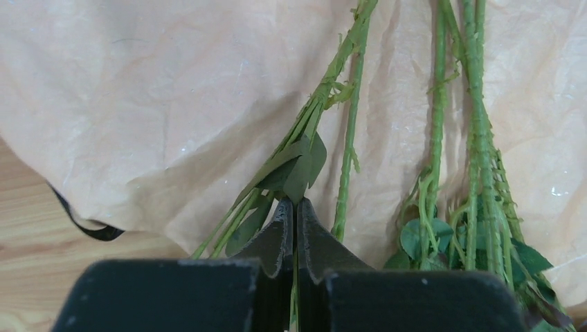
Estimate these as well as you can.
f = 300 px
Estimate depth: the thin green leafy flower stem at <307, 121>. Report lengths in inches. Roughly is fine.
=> 5 in
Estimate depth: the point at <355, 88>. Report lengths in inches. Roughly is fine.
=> 7 in
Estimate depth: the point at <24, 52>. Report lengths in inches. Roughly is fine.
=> 6 in
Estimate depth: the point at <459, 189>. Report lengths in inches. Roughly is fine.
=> 7 in
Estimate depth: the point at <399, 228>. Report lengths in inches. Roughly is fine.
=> 8 in
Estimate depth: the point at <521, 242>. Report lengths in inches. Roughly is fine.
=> 7 in
